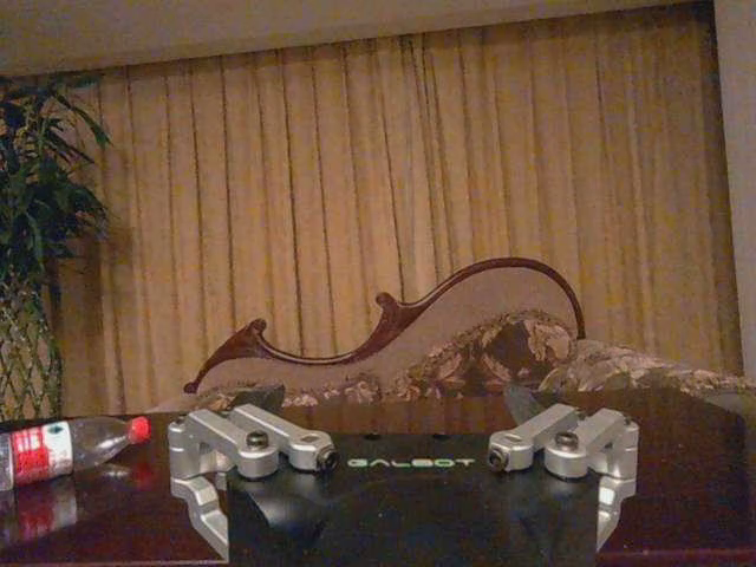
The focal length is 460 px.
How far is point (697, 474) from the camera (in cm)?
44.1
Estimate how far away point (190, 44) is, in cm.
234.9
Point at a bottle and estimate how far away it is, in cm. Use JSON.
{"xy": [53, 449], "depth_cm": 52.9}
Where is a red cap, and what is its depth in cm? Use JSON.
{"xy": [137, 425], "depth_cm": 59.9}
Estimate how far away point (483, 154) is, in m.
2.45
